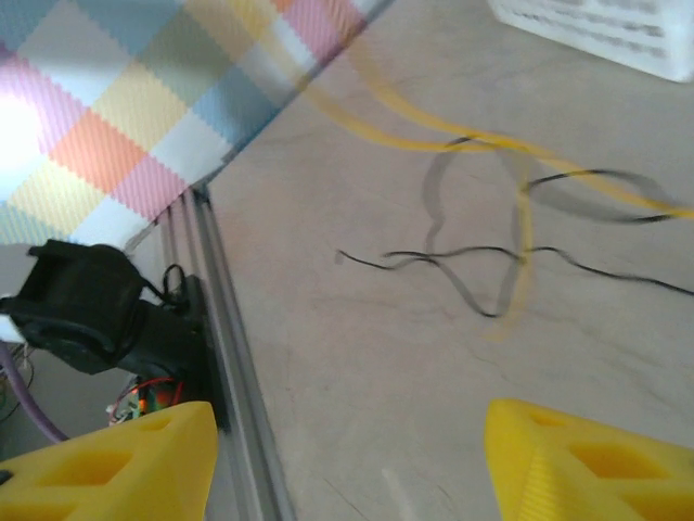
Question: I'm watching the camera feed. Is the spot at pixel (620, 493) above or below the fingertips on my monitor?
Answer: The spot at pixel (620, 493) appears below the fingertips in the photo.

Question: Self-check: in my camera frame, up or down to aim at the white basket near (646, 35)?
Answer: In the picture, up.

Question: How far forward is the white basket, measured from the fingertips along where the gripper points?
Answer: 20.7 cm in the pointing direction.

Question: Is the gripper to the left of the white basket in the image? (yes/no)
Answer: yes

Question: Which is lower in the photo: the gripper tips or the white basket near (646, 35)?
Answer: In the photo, the gripper tips appear lower than the white basket near (646, 35).

